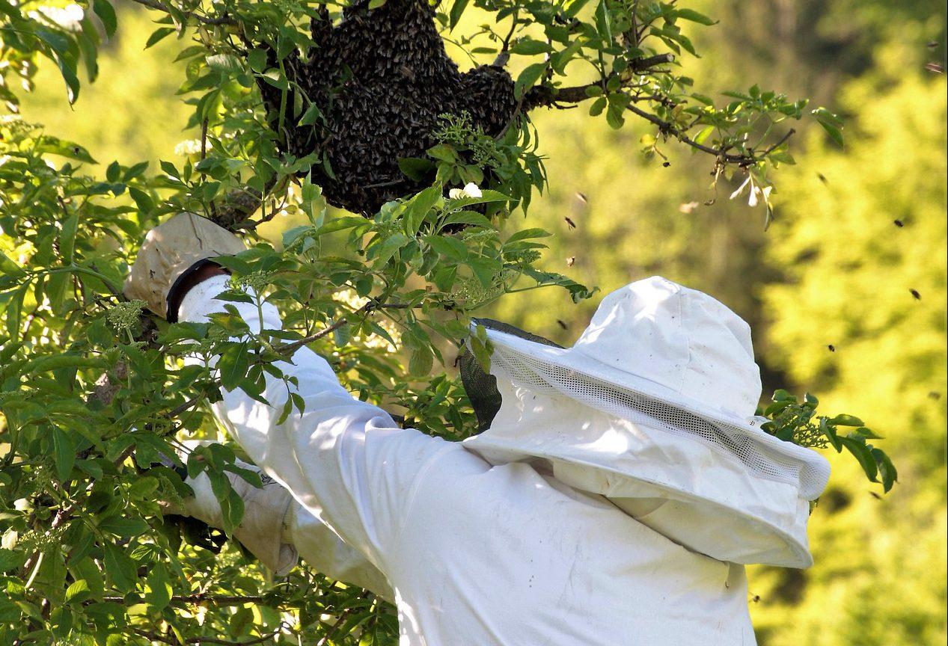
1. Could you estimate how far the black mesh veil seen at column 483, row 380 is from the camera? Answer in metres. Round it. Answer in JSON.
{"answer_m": 1.8}
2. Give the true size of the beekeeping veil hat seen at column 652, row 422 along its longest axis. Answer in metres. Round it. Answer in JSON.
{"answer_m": 0.4}
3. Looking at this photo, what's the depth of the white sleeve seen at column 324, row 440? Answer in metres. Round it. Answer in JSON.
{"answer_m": 1.7}
